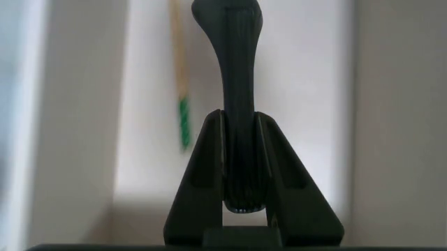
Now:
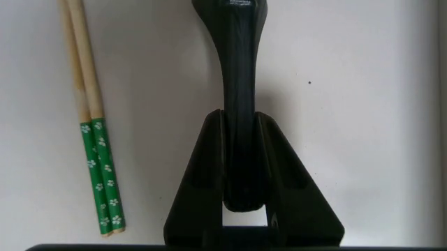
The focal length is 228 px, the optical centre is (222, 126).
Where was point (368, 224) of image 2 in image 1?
[315, 167]
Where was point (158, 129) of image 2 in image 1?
[211, 109]
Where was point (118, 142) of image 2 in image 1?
[191, 114]
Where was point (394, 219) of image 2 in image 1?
[329, 165]
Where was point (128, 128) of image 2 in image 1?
[197, 107]
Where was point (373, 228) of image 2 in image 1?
[317, 169]
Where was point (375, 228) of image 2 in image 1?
[318, 169]
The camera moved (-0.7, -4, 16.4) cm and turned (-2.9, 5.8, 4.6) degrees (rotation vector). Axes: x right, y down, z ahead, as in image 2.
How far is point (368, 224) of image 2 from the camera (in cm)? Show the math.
In image 1: (315, 167)
Lens distortion: small
Corrected for the turn = (315, 167) rotated by (2.9, -5.8, -4.6) degrees = (291, 148)
Shift in x = 291 − 368 = -77 px
Pixels from centre = 291 − 222 = 69 px
Depth = (focal length × move right − pixels from centre × move ahead) ÷ shift = (228 × (-0.7) − 69 × 16.4) ÷ (-77) = (-159.6 − 1131.6) ÷ (-77) = -1291.2 ÷ (-77) = 16.8 cm
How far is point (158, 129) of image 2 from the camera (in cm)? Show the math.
In image 1: (211, 109)
Lens distortion: small
Corrected for the turn = (211, 109) rotated by (2.9, -5.8, -4.6) degrees = (186, 99)
Shift in y = 99 − 129 = -30 px
Pixels from centre = 99 − 126 = -27 px
Depth = (focal length × move down − pixels from centre × move ahead) ÷ shift = (228 × (-4) − (-27) × 16.4) ÷ (-30) = (-912 − (-442.8)) ÷ (-30) = -469.2 ÷ (-30) = 15.6 cm
